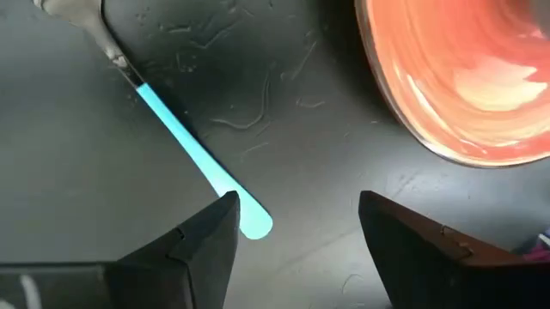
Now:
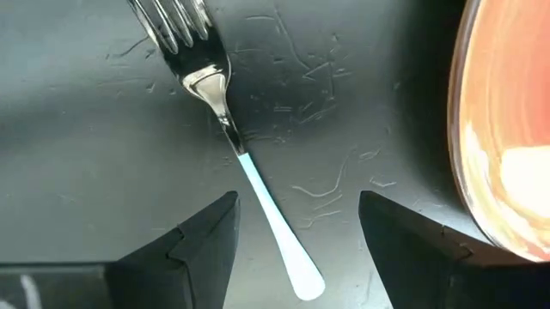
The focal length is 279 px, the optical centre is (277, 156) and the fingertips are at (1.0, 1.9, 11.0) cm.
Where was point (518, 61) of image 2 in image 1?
out of view
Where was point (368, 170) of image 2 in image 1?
[292, 93]
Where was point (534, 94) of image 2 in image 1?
out of view
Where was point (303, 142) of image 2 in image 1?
[213, 68]
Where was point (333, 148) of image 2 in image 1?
[247, 71]
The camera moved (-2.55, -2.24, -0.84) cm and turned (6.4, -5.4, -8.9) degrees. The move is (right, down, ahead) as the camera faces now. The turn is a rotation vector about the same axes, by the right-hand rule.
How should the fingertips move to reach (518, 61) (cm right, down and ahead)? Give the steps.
Same point in image 1: out of view, so can't triangulate
Depth by eye ≈ 13.2 cm
Right of the camera ≈ 11.6 cm
Down from the camera ≈ -4.6 cm
From the fingertips = (right, down, depth) − fingertips = (11.6, -4.6, 13.2) − (1.0, 1.9, 11.0) = (10.6, -6.5, 2.2) cm
Between the fingers? no
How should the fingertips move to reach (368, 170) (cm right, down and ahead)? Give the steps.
Same point in image 1: (292, 93)
Lens distortion: small
Corrected for the turn = (292, 93) rotated by (-6.4, 5.4, 8.9) degrees = (325, 130)
Disparity in x = 325 − 368 = -43 px
Pixels from centre = 325 − 277 = 48 px
Depth = (focal length × move right − pixels from centre × move ahead) ÷ disparity = (279 × (-2.55) − 48 × (-0.84)) ÷ (-43) = (-711.45 − (-40.32)) ÷ (-43) = -671.13 ÷ (-43) = 15.6 cm
Right of the camera = (x − centre x) × depth ÷ focal length = (368 − 277) × 15.6 ÷ 279 = 5.1 cm
Down from the camera = (y − centre y) × depth ÷ focal length = (170 − 156) × 15.6 ÷ 279 = 0.8 cm
From the fingertips = (right, down, depth) − fingertips = (5.1, 0.8, 15.6) − (1.0, 1.9, 11.0) = (4.1, -1.1, 4.6) cm
Between the fingers? no
